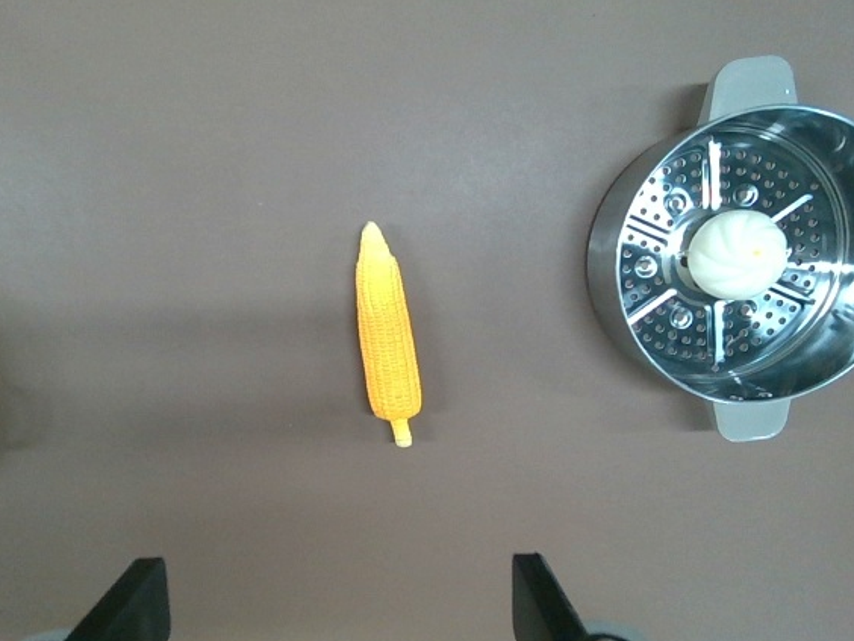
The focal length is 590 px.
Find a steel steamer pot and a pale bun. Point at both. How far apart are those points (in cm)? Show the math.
Steel steamer pot: at (618, 264), depth ≈ 47.4 cm
Pale bun: at (739, 253), depth ≈ 49.9 cm
Offset in the image plane ≈ 11.6 cm
Depth offset = 49.9 − 47.4 = 2.5 cm
Straight-line distance = √(offset in the image plane² + depth offset²) = √(11.6² + 2.5²) = 11.9 cm
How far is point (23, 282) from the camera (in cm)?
56.9
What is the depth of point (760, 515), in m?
0.584
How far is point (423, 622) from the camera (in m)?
0.620
